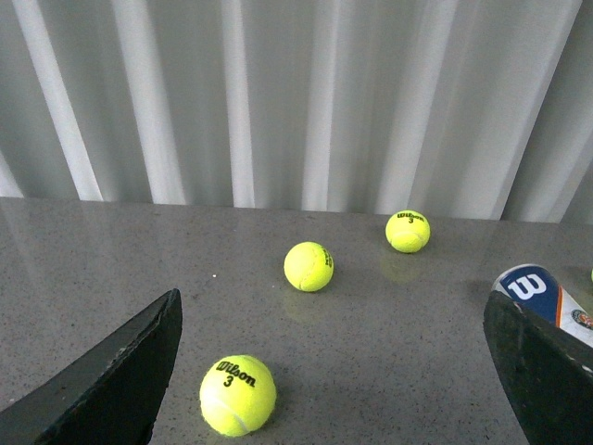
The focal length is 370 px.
<question>Is the yellow ball at (308, 261) within 80 cm of the gripper's fingertips, taking the shortest straight path? Yes or no?</question>
<answer>Yes.</answer>
<question>Moving the Wilson ball at (237, 389) so it sits at the yellow ball at (308, 261): farther from the camera, or closer to the camera?</question>
<answer>Farther.</answer>
<question>Is the Wilson ball at (237, 389) down or up from the yellow ball at (308, 261), going by the image?</question>
<answer>Down.</answer>
